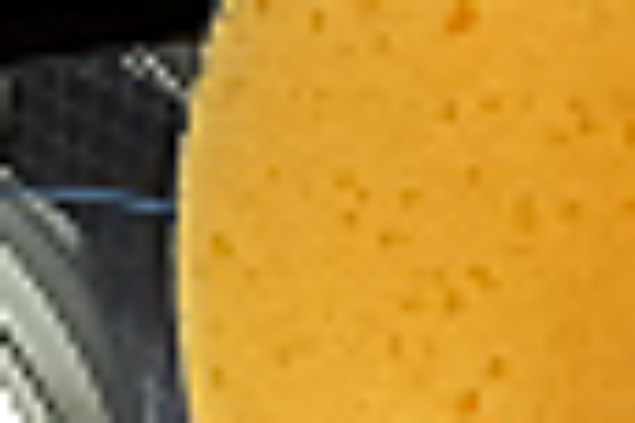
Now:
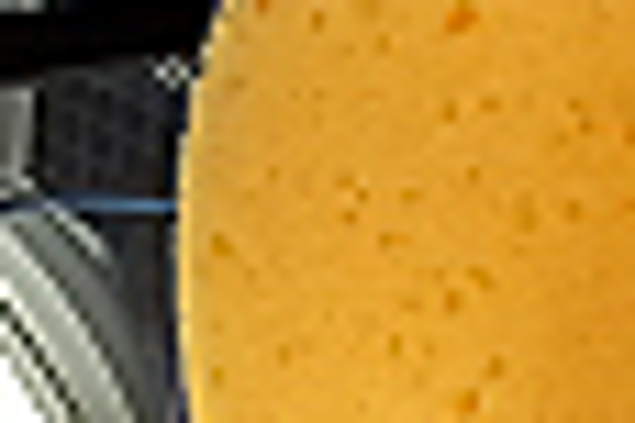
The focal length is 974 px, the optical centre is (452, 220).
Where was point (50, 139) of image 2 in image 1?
[28, 128]
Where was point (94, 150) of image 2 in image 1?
[71, 139]
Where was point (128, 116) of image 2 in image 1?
[103, 106]
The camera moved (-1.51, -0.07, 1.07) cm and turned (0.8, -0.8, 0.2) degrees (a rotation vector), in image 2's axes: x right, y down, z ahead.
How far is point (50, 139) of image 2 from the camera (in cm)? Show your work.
In image 1: (28, 128)
Lens distortion: small
Corrected for the turn = (28, 128) rotated by (-0.8, 0.8, -0.2) degrees = (44, 144)
Disparity in x = 44 - 50 = -6 px, too small to triangulate
Estimated depth ~ 118.7 cm
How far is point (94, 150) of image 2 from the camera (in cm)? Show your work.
In image 1: (71, 139)
Lens distortion: small
Corrected for the turn = (71, 139) rotated by (-0.8, 0.8, -0.2) degrees = (87, 154)
Disparity in x = 87 - 94 = -7 px, too small to triangulate
Estimated depth ~ 115.0 cm
